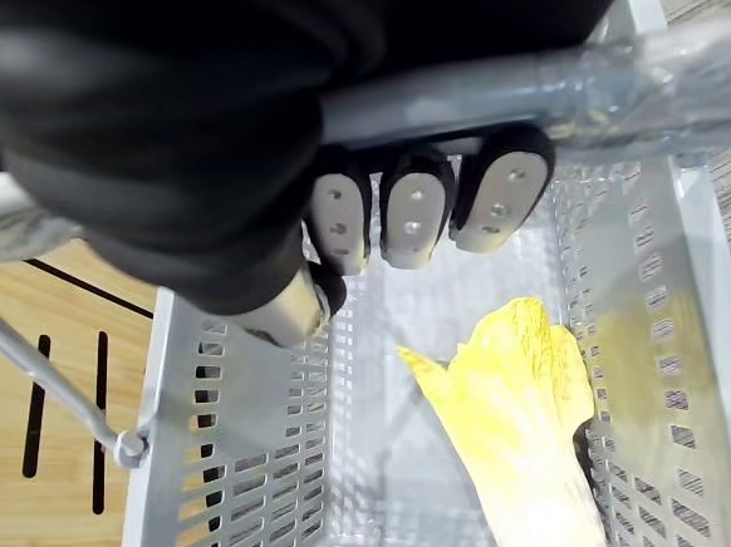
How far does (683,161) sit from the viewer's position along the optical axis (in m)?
0.116

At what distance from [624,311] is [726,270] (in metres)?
0.054

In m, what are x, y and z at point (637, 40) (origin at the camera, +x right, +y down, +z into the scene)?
(0.045, -0.039, 0.066)

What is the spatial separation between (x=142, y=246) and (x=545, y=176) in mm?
75

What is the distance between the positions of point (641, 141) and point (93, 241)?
0.334 ft

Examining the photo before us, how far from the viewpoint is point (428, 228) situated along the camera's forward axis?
0.299 ft

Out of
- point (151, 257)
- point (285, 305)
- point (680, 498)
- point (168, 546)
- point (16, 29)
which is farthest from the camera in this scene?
point (168, 546)

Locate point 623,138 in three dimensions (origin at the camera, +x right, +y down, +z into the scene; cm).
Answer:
(4.8, -2.5, 7.4)

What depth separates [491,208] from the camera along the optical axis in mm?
88

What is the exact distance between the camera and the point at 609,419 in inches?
7.93

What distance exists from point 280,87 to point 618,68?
0.179 ft

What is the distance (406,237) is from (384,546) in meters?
0.304

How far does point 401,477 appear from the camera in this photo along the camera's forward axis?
306 millimetres

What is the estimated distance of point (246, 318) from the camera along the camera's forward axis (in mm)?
89

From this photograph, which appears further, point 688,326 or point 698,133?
point 688,326

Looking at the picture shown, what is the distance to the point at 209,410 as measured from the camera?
20.6cm

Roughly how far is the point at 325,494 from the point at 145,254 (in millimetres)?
321

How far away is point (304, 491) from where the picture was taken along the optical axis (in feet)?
0.963

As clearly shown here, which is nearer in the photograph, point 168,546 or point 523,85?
point 523,85

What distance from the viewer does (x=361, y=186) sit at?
0.254 ft

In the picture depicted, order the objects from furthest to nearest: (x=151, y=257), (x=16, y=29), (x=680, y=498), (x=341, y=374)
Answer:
(x=341, y=374) → (x=680, y=498) → (x=151, y=257) → (x=16, y=29)

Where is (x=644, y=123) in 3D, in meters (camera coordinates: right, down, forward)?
(0.048, -0.026, 0.069)

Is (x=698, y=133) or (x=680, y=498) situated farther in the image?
(x=680, y=498)
